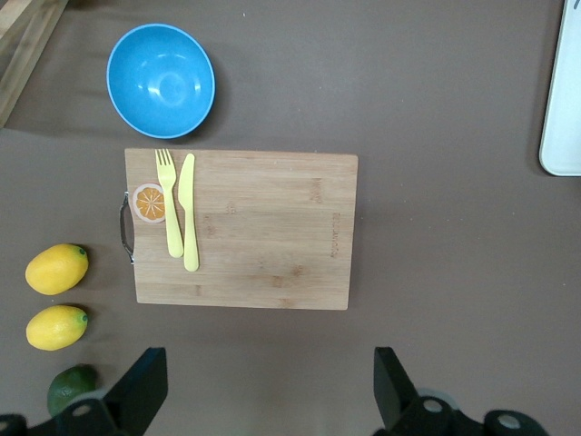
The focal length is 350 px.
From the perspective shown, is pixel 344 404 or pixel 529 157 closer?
pixel 529 157

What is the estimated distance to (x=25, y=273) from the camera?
49.5cm

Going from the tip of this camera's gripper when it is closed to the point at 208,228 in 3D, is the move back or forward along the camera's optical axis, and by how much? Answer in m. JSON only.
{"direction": "forward", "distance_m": 0.353}

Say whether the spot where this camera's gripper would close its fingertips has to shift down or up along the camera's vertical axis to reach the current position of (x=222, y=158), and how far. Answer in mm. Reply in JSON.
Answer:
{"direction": "up", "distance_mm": 151}

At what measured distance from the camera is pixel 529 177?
0.511 metres

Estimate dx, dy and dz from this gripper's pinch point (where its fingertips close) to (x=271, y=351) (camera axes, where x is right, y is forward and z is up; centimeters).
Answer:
(-2.5, 41.2, -15.0)

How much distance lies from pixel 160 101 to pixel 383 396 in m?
0.463

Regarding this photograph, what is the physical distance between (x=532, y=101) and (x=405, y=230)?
24.8 centimetres

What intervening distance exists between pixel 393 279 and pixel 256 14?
0.426 m

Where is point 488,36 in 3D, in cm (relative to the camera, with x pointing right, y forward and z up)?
(26.2, 46.8, 24.8)

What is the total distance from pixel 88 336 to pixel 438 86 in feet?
2.164

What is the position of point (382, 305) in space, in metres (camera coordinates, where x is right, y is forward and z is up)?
(0.142, 0.557, -0.133)

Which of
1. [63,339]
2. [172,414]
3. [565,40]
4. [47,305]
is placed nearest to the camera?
[565,40]

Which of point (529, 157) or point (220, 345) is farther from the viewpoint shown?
point (220, 345)

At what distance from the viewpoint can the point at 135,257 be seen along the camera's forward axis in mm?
529

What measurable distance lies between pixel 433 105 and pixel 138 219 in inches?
17.79

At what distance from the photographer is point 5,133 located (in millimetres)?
498

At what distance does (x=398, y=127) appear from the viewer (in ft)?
1.626

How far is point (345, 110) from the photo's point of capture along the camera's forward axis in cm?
49.1

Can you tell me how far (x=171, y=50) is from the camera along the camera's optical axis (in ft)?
1.474

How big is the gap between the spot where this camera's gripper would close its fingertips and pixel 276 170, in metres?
0.359

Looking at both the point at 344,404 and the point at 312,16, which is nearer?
the point at 312,16

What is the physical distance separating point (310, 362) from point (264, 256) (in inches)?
7.95

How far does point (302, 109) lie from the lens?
19.32 inches

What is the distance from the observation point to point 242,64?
477 mm

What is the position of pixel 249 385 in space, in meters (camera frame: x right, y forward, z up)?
(-0.075, 0.591, -0.276)

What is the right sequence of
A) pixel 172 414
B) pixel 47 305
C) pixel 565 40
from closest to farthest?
1. pixel 565 40
2. pixel 47 305
3. pixel 172 414
